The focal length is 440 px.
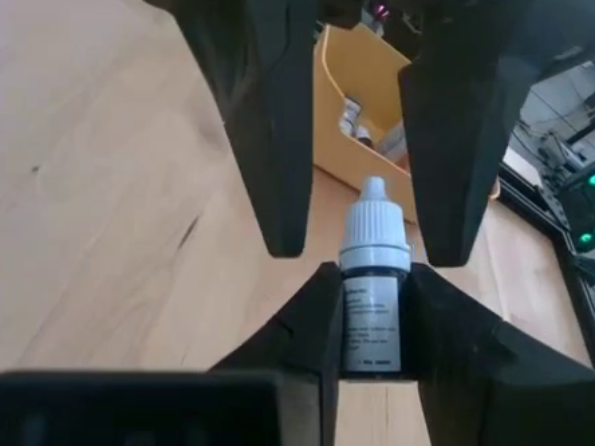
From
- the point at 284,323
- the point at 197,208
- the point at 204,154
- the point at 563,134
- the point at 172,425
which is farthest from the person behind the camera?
the point at 563,134

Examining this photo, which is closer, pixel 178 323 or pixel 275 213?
pixel 275 213

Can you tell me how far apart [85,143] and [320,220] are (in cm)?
17.5

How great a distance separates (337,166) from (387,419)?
0.20 metres

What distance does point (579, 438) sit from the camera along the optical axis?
3.8cm

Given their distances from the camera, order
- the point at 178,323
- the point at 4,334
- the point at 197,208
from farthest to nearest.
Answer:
the point at 197,208 > the point at 178,323 > the point at 4,334

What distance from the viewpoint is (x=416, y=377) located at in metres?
0.09

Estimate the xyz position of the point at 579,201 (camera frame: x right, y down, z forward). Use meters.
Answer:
(2.195, -0.167, 3.201)

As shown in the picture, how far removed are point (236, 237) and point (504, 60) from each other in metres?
0.21

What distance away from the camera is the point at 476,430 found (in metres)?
0.06

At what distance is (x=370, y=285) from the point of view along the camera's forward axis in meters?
0.10

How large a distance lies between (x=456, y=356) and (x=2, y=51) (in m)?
0.32

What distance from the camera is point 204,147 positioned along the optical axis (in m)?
0.32

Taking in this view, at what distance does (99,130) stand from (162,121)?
47 millimetres

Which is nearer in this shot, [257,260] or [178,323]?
[178,323]

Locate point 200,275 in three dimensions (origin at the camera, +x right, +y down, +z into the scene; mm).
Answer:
(-58, 31, 264)

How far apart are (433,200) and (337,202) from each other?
25.6 cm

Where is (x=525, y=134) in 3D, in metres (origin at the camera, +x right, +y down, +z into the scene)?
(2.135, -0.827, 3.878)

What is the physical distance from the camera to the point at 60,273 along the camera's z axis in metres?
0.22

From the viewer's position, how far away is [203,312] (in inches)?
9.89

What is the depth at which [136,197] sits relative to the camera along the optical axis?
0.879 feet

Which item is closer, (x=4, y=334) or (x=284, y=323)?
(x=284, y=323)

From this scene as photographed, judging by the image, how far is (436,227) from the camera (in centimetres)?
11.9
